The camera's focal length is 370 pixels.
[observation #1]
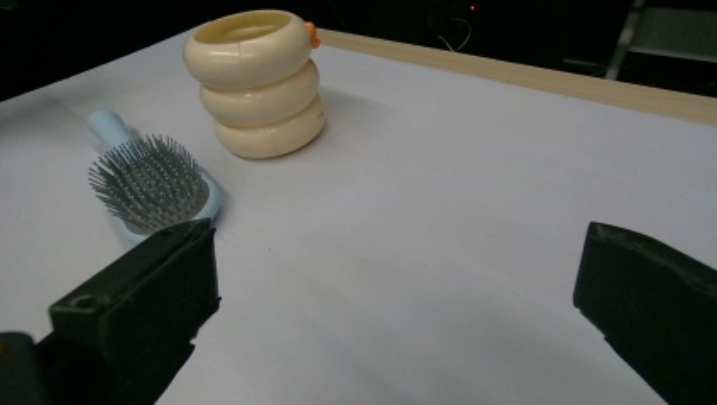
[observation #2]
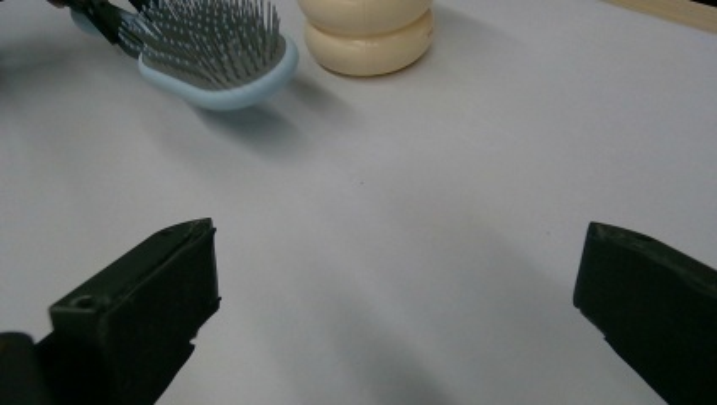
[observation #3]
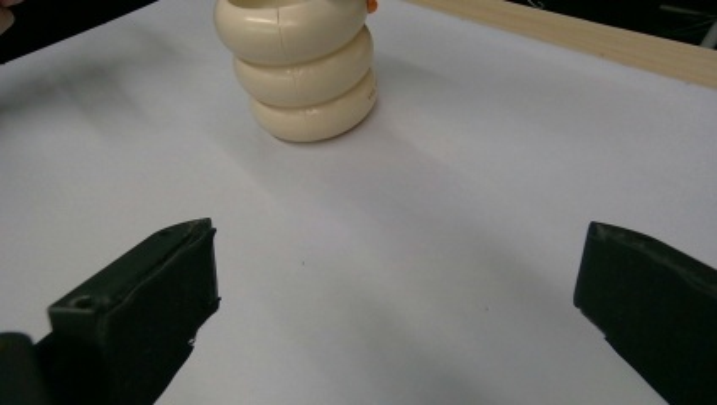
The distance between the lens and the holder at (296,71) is 23.3 centimeters.
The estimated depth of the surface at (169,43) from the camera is 43.8 centimeters.
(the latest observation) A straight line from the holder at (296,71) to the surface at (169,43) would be 29.8 centimeters long.
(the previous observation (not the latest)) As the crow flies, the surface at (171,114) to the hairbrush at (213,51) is 9.1 centimeters.
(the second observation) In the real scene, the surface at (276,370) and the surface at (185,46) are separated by 18.6 centimeters, point to point.
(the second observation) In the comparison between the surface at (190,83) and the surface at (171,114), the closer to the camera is the surface at (190,83).
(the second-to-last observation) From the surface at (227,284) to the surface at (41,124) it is 23.3 centimeters.
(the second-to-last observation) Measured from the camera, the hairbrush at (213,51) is 21.1 centimeters away.
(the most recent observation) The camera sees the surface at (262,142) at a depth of 29.2 centimeters.
